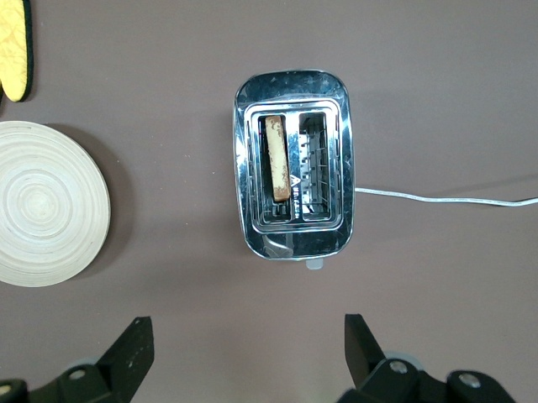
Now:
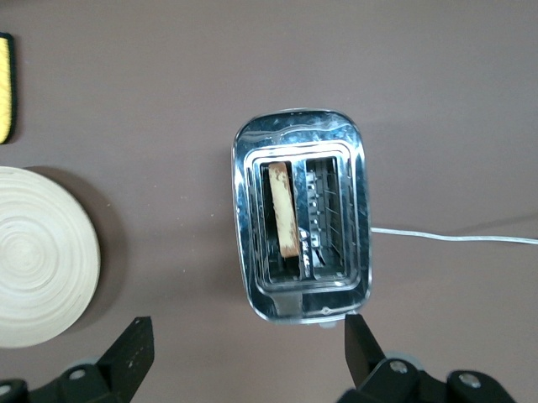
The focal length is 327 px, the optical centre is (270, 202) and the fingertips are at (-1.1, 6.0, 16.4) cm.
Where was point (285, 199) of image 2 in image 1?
[278, 145]
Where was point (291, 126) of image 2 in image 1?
[286, 83]
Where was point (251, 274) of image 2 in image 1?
[248, 215]
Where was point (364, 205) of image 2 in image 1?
[349, 156]
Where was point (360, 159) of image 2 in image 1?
[347, 116]
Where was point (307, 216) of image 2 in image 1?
[298, 165]
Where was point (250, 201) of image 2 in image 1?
[249, 151]
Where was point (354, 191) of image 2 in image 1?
[340, 144]
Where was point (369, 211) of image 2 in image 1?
[353, 162]
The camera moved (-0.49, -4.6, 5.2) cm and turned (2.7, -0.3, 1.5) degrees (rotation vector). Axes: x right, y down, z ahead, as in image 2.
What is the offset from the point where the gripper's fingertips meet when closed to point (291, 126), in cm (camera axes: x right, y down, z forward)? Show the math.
Match in image 1: (286, 83)
Lens distortion: small
With the camera's turn undone = (286, 83) rotated by (-2.7, 0.3, -1.5) degrees = (285, 100)
Shift in y = 100 − 126 = -26 px
Pixels from centre = 100 − 202 = -102 px
Depth = (focal length × move down − pixels from centre × move ahead) / shift = (327 × (-4.6) − (-102) × 5.2) / (-26) = (-1504.2 − (-530.4)) / (-26) = -973.8 / (-26) = 37.5 cm
Right of the camera ≈ 2.3 cm
Down from the camera ≈ -8.8 cm
Offset = (right, down, depth) − fingertips = (2.3, -8.8, 37.5) − (-1.1, 6.0, 16.4) = (3.4, -14.8, 21.1) cm
Would closing now pinch that exact spot? no
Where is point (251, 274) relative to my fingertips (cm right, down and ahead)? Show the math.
Match in image 1: (248, 215)
Lens distortion: small
With the camera's turn undone = (248, 215) rotated by (-2.7, 0.3, -1.5) degrees = (250, 231)
Shift in y = 231 − 274 = -43 px
Pixels from centre = 231 − 202 = 29 px
Depth = (focal length × move down − pixels from centre × move ahead) / shift = (327 × (-4.6) − 29 × 5.2) / (-43) = (-1504.2 − 150.8) / (-43) = -1655 / (-43) = 38.5 cm
Right of the camera = (x − centre x) × depth / focal length = (251 − 270) × 38.5 / 327 = -2.2 cm
Down from the camera = (y − centre y) × depth / focal length = (274 − 202) × 38.5 / 327 = 8.5 cm
Offset = (right, down, depth) − fingertips = (-2.2, 8.5, 38.5) − (-1.1, 6.0, 16.4) = (-1.1, 2.5, 22.1) cm
Would closing now pinch that exact spot? no
